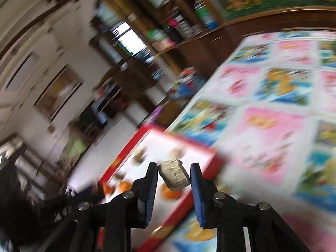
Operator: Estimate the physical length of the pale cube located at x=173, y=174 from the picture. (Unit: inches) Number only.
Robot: 1.1
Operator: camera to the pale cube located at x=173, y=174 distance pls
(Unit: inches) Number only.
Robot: 4.6
